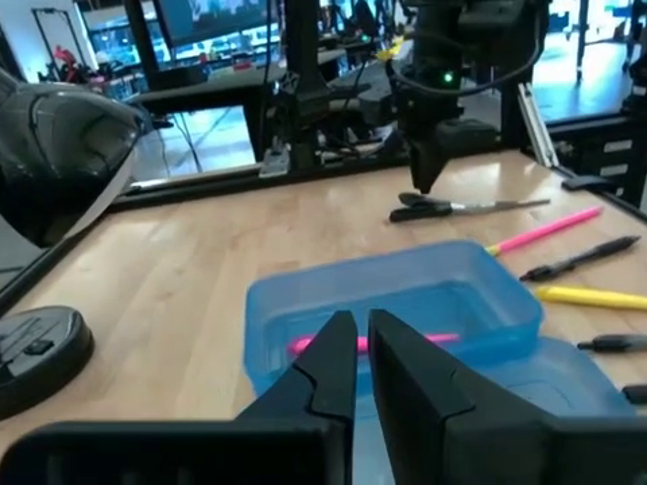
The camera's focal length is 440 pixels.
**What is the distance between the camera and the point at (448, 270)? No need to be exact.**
415 millimeters

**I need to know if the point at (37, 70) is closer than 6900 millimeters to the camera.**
Yes

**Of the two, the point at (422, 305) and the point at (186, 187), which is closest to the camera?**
The point at (422, 305)

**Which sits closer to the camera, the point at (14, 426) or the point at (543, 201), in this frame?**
The point at (14, 426)

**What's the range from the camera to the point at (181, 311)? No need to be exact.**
455 millimeters

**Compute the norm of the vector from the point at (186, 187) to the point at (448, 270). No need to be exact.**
541 millimeters

